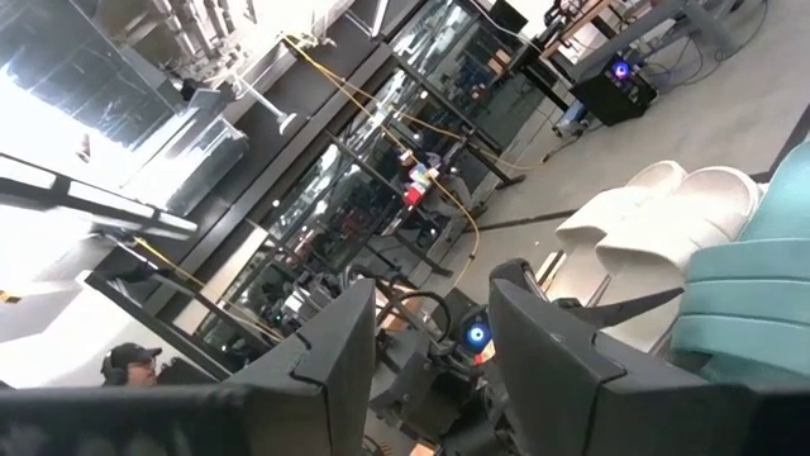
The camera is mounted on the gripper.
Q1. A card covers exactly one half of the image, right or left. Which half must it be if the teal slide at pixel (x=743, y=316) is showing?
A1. left

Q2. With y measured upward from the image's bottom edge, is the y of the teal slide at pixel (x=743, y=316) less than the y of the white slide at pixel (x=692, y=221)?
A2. yes

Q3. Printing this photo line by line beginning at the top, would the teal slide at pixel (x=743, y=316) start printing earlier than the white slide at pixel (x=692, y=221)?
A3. no

